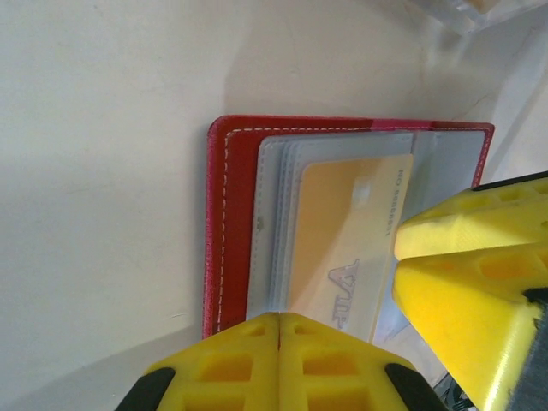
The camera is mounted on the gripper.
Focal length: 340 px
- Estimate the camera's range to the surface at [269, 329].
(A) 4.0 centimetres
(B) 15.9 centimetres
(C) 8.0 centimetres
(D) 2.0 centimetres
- C
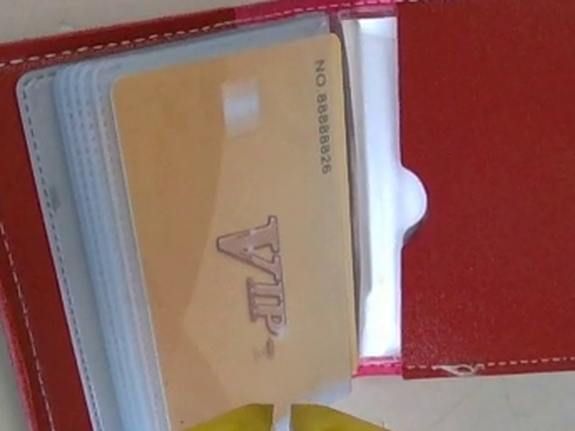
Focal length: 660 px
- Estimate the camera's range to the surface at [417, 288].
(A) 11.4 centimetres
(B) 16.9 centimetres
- B
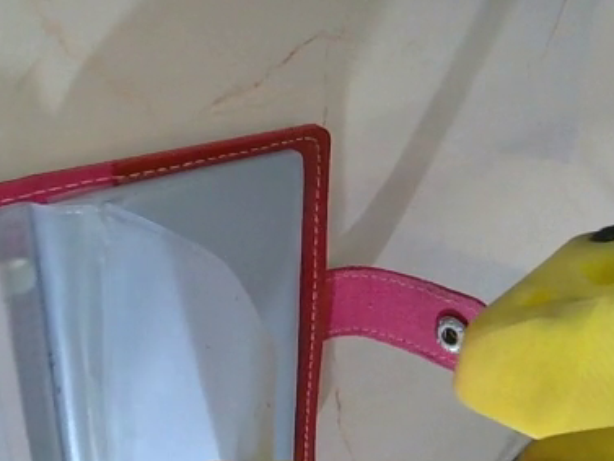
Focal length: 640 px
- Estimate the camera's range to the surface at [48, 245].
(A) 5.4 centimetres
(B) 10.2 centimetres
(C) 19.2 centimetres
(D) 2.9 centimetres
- B
